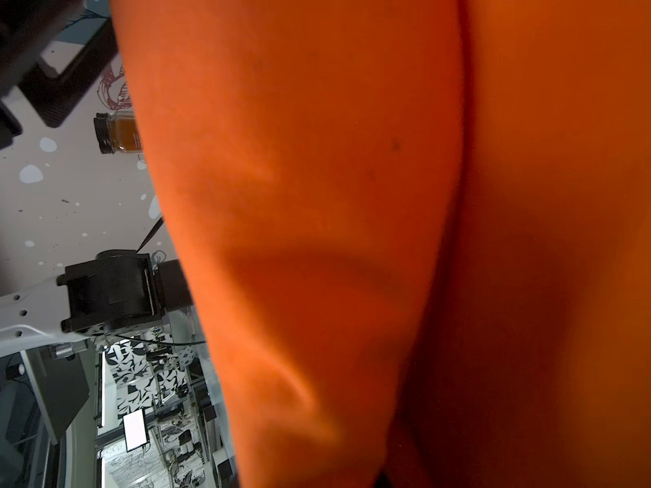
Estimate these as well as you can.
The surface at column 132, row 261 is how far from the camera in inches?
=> 12.0 inches.
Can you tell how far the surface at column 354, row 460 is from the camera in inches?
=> 2.4 inches.
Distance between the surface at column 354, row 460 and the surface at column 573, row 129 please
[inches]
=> 2.9 inches.
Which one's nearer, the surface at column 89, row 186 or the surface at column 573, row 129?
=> The surface at column 573, row 129.
